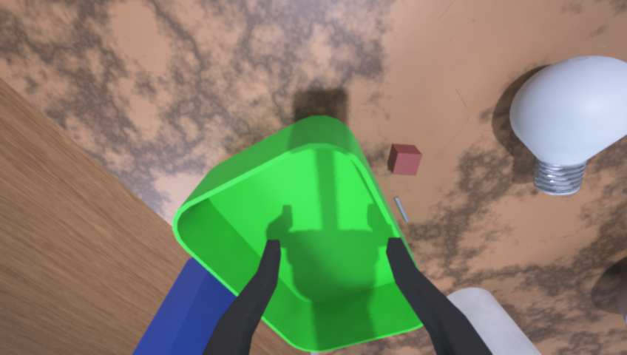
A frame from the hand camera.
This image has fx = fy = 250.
Q: The cup located at 492,322: more than 40 cm from the lens or not? Write 1 for yes and 0 for no.
A: 0
Q: what depth is the bulb located at 570,117 at
A: 14 cm.
Q: Check whether the surface at 517,14 lies at a greater depth than the bin located at 312,231. Write 1 for yes and 0 for no.
A: 0
Q: Camera distance of the surface at 127,345?
A: 208 cm.
Q: Depth reading at the surface at 345,283?
A: 29 cm.
Q: Depth comparison between the surface at 526,334 and the cube located at 404,159: which is farther?
A: The surface at 526,334.
Q: What's the depth to the surface at 236,123?
A: 20 cm.
Q: What is the distance between the camera and the surface at 215,182?
A: 17 cm.
